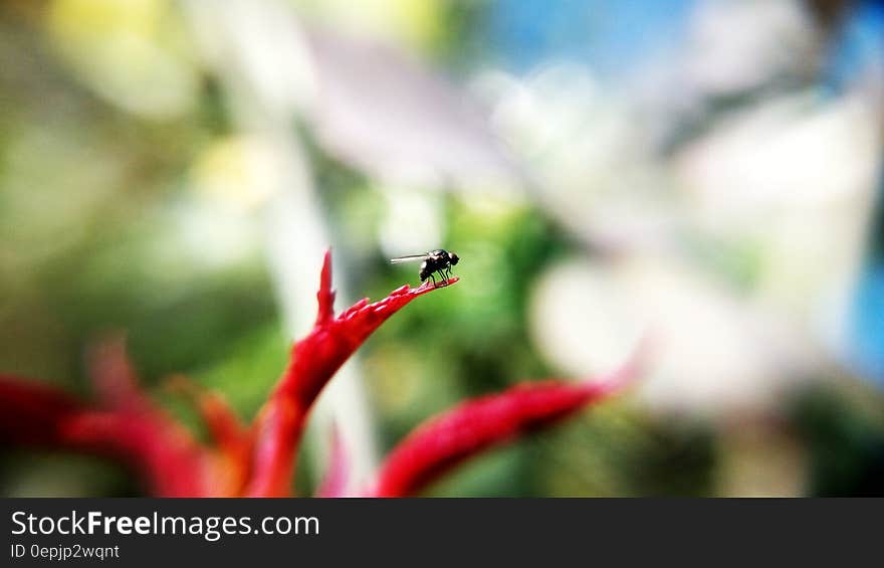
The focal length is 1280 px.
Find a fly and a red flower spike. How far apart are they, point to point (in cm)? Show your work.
Fly: at (432, 263), depth ≈ 5.5 cm
Red flower spike: at (486, 427), depth ≈ 6.6 cm
Gap across the image ≈ 0.9 cm
Depth gap = 6.6 - 5.5 = 1.1 cm
Total distance = √(gap across the image² + depth gap²) = √(0.9² + 1.1²) = 1.4 cm
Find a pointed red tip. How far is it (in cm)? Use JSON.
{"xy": [325, 292], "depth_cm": 4.9}
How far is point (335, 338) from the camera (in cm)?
5.1
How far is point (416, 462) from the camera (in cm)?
6.6
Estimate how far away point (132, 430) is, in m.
0.072
